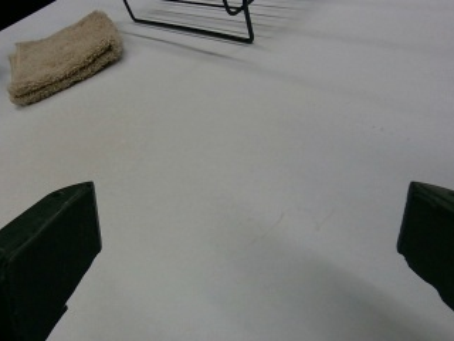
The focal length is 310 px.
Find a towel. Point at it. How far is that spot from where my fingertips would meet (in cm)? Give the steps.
Where the fingertips would meet: pixel (243, 193), depth ~ 11.2 cm
Towel: pixel (64, 58), depth ~ 33.0 cm
Ahead = object depth - fingertip depth = 33.0 - 11.2 = 21.8 cm
Right of the fingertips ~ -17.5 cm
Down from the fingertips ~ -12.9 cm
Straight-line distance = sqrt(ahead**2 + right**2 + down**2) = sqrt(21.8**2 + (-17.5)**2 + (-12.9)**2) = 30.8 cm
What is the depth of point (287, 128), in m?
0.200
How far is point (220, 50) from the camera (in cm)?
28.8
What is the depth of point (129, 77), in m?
0.298
